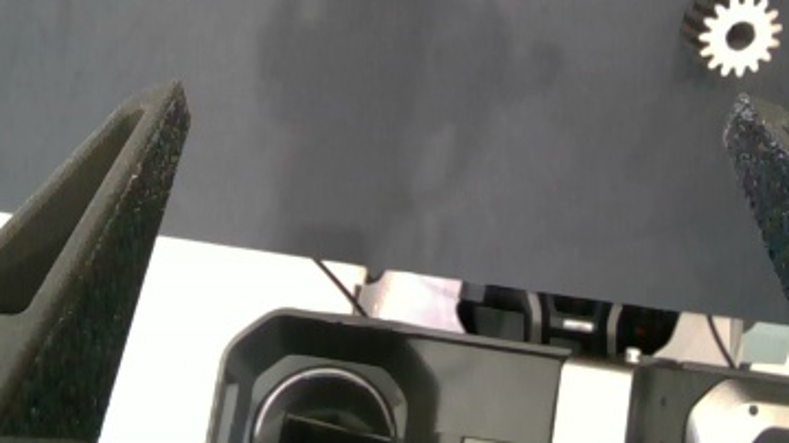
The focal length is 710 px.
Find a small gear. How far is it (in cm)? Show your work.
Pixel: (733, 27)
Endpoints: (684, 36), (774, 36)
Apparent size = 774 - 684 = 90 px
Physical size ≈ 4.4 cm
Distance from the camera = focal length × physical size / apparent size = 710 × 4.4 / 90 = 34.7 cm
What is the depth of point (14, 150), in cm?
39.9
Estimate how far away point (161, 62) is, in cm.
38.4
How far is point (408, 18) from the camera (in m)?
0.377
